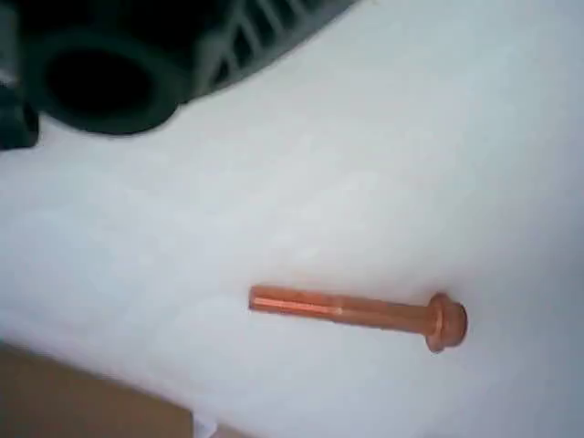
The scene depth at the surface at (x=550, y=422) is 6.9 inches.
